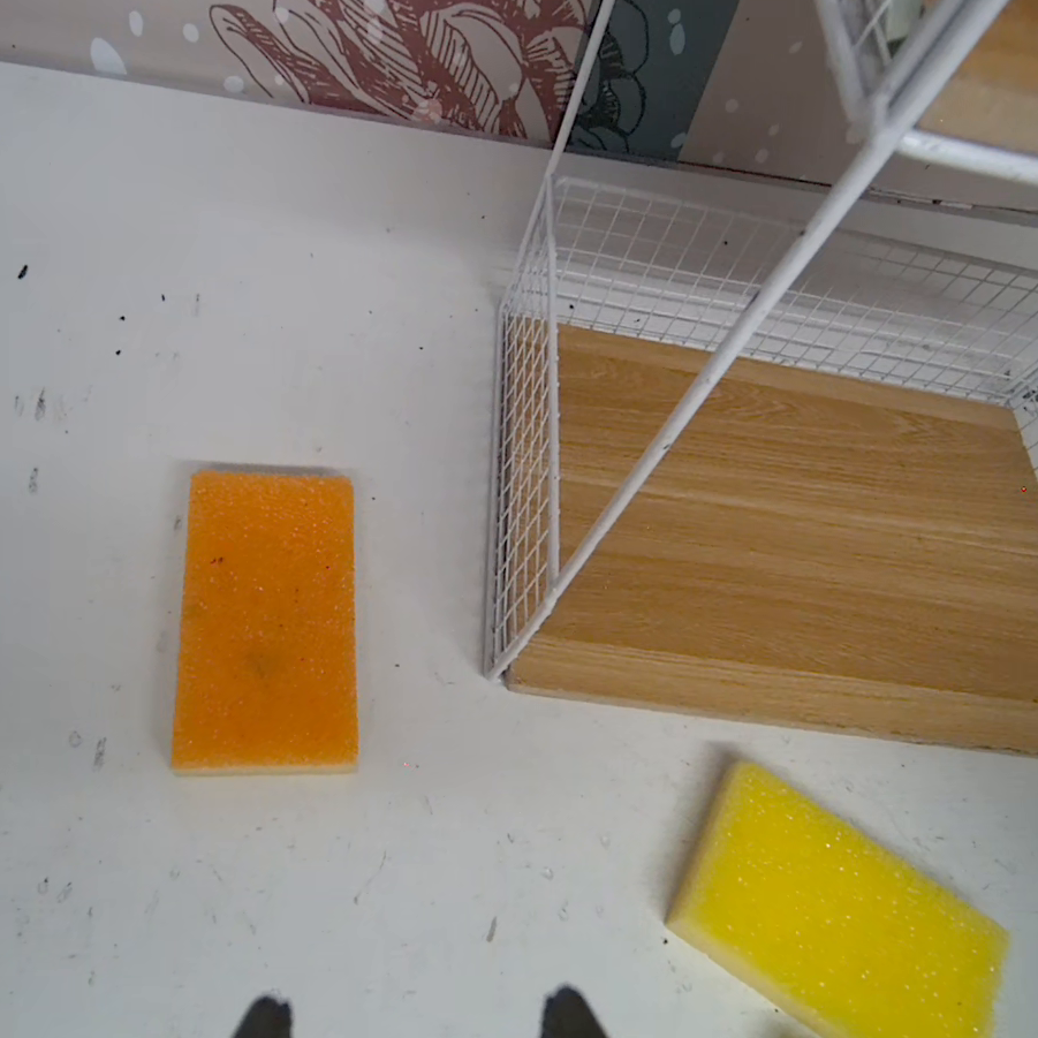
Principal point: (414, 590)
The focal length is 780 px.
Query: Along the camera axes (x forward, y left, z up), how far is the orange sponge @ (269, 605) from the camera in each direction? Give signed values in cm.
Result: (30.6, 5.7, -0.9)
